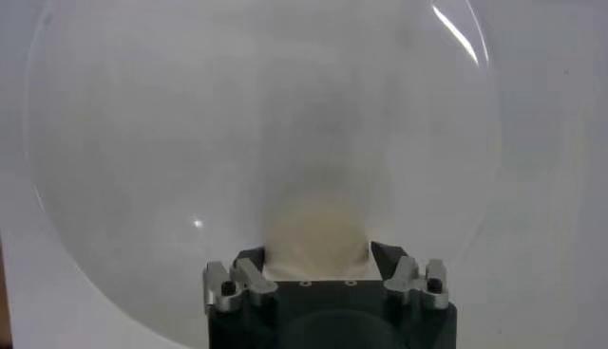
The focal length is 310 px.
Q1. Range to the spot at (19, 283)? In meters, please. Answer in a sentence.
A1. The z-distance from the camera to the spot at (19, 283) is 0.205 meters.

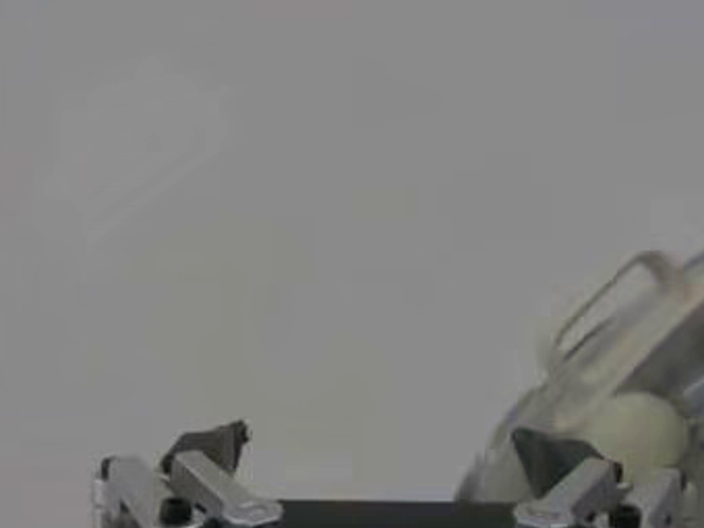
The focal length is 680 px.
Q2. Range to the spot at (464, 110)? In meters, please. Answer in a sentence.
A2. The z-distance from the camera to the spot at (464, 110) is 0.666 meters.

